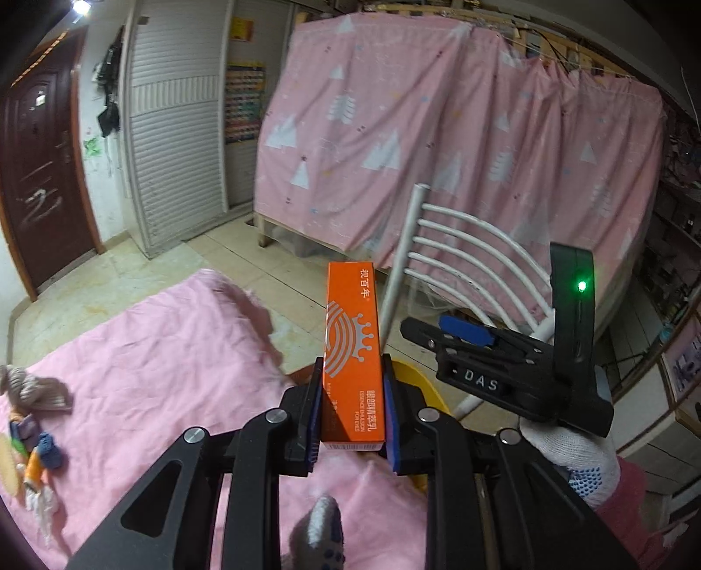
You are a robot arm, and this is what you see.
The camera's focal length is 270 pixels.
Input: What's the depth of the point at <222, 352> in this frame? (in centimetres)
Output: 23.5 cm
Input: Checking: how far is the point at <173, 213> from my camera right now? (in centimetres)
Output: 156.4 cm
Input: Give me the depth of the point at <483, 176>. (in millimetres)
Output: 978 mm
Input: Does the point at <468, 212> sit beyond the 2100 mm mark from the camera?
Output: no
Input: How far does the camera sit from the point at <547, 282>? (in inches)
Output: 13.2 in
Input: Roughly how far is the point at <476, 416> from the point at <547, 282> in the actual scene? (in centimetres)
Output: 92.8 cm
